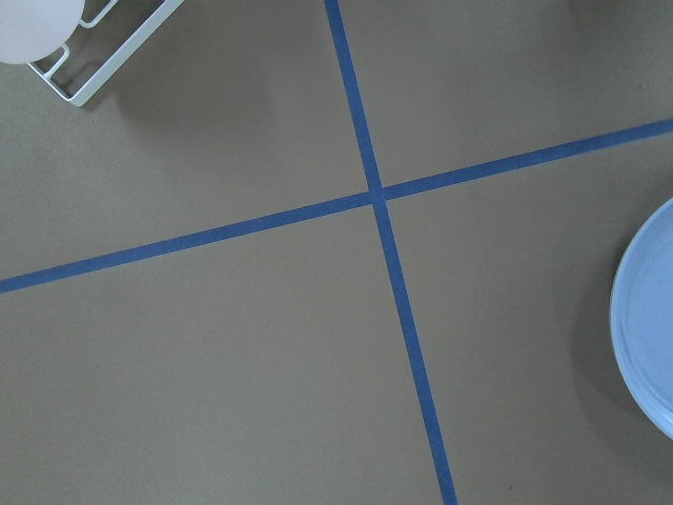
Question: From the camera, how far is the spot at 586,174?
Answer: Its depth is about 0.359 metres.

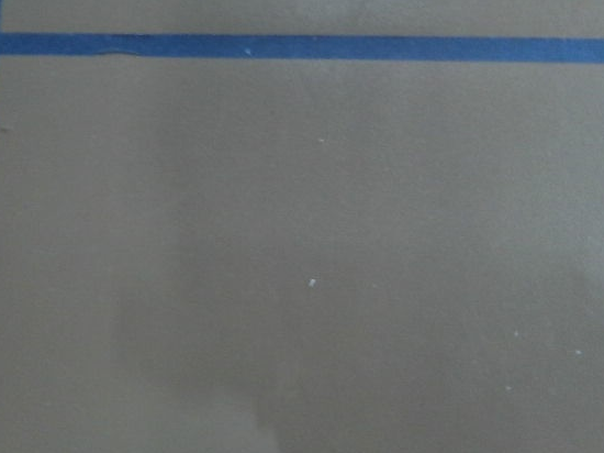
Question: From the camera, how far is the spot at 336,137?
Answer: Its depth is about 0.204 metres.

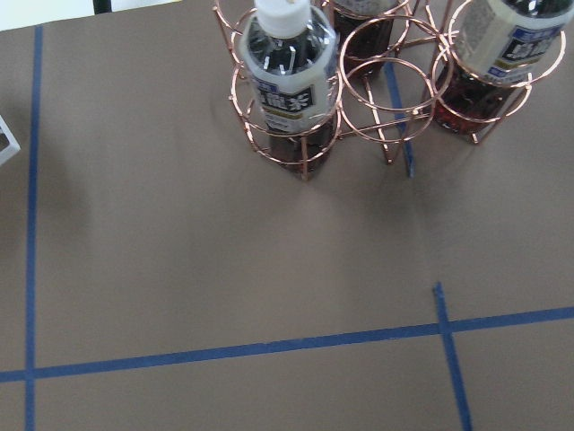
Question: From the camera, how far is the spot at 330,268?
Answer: Its depth is about 0.407 metres.

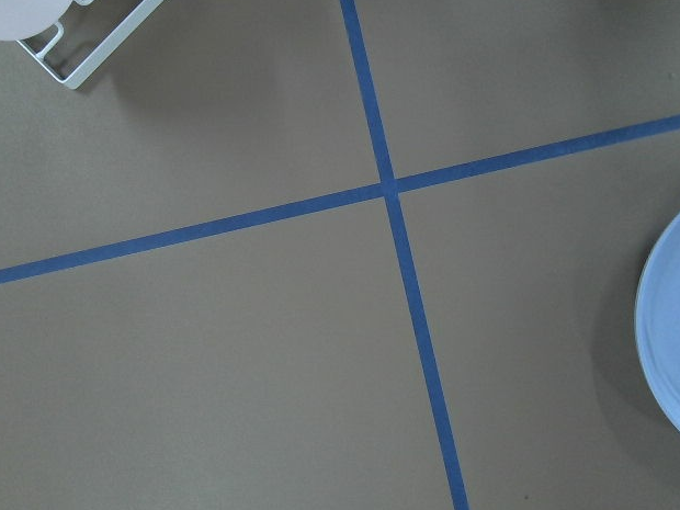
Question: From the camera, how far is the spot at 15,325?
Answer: Its depth is about 0.364 metres.

